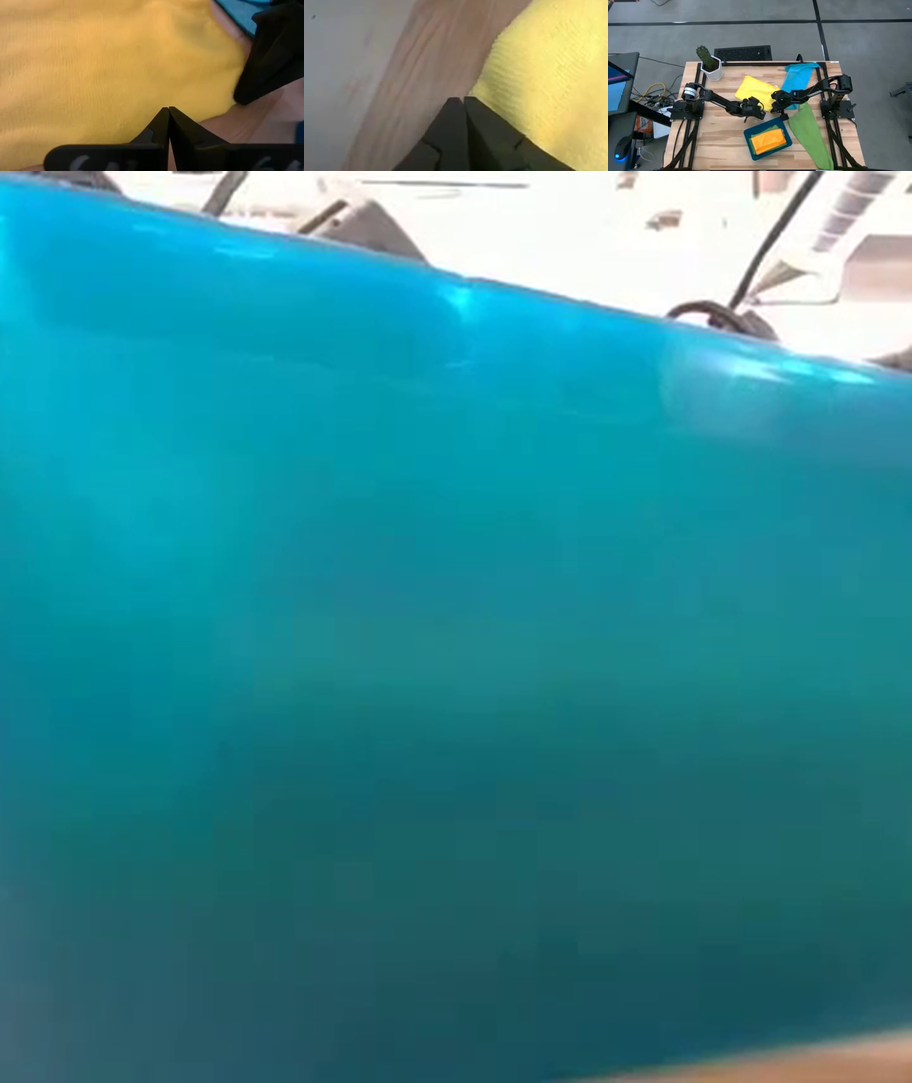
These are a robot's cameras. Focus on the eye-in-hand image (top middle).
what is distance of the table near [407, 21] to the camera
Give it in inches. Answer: 4.8in
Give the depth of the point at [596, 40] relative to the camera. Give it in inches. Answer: 4.7in
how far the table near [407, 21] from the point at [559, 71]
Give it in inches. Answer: 2.2in
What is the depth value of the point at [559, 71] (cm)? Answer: 11.5cm
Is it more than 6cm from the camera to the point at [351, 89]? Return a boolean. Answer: true
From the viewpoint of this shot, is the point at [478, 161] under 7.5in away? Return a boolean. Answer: true
